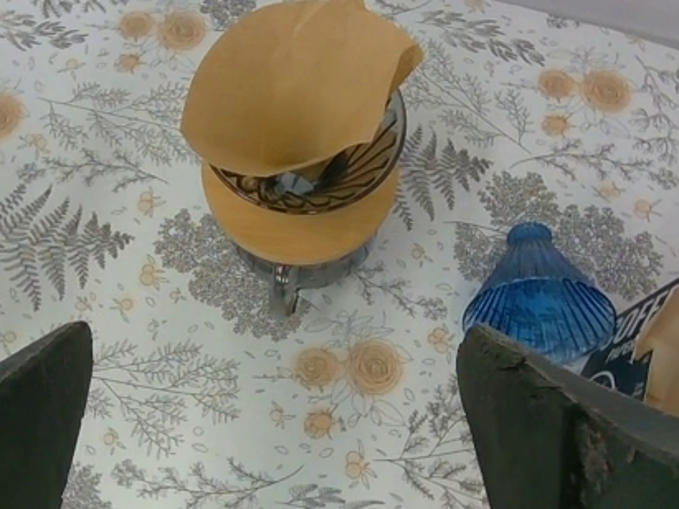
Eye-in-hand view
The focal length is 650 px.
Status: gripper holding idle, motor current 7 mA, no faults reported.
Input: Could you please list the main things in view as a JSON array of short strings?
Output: ["brown paper filter", "patterned dripper with a wooden collar", "glass vessel with a handle", "blue translucent ribbed cone", "dark package with white lettering", "floral tablecloth", "gripper fingers"]
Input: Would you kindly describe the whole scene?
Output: A dark gripper reaches over a surface covered in a floral and fern pattern. Ahead of it, a patterned dripper with a wooden collar holds brown paper and sits on a glass vessel with a handle. To the right are a blue ribbed cone and part of a dark package with white lettering.
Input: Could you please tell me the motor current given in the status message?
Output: 7 mA
Input: Compared with the coffee dripper @ 318,184, is pixel 382,95 farther from the camera?
Output: No.
Input: hey which is further back, pixel 278,415 or pixel 43,508
Output: pixel 278,415
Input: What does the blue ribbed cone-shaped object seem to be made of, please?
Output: Translucent plastic or glass
Input: From where this photo was taken, how far away is pixel 673,217, in centimeters? Number only.
Output: 52.1
